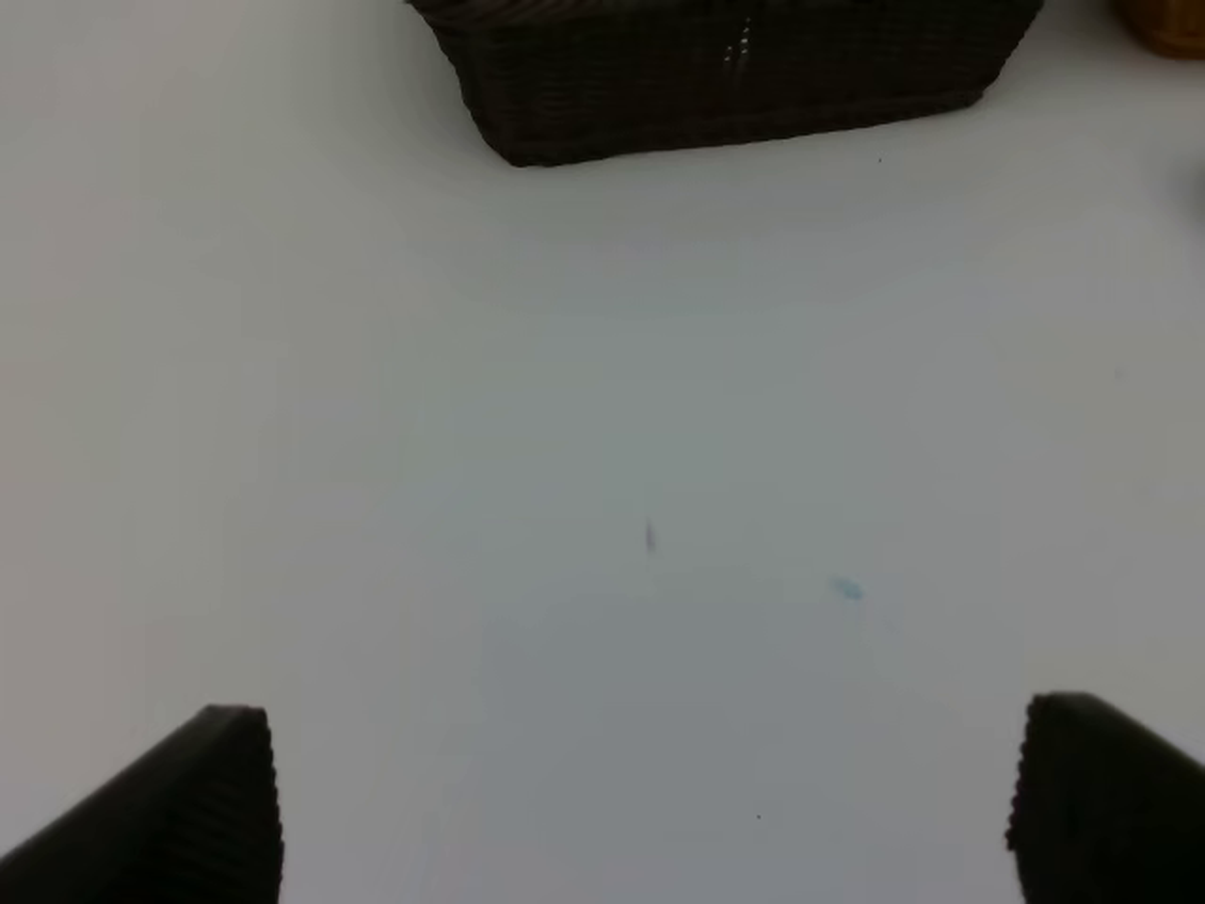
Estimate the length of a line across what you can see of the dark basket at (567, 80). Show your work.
Actual size ≈ 24.6 cm
Edge pixels: (462, 82), (991, 82)
Size in the image = 991 - 462 = 529 px
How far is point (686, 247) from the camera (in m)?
0.502
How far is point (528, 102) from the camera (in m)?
0.487
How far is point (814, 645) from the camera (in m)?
0.390
